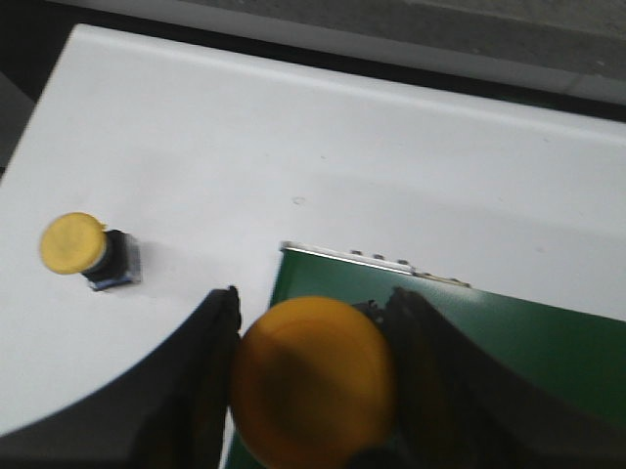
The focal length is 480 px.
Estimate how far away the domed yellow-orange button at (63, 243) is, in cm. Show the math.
True size ≈ 3.7 cm
Edge pixels: (40, 243), (106, 243)
Size in pixels = 106 - 40 = 66 px
Distance from the camera = focal length × true size / size in pixels = 480 × 3.7 / 66 = 26.9 cm
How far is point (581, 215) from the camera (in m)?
0.354
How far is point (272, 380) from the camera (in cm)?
10.8
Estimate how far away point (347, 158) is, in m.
0.374
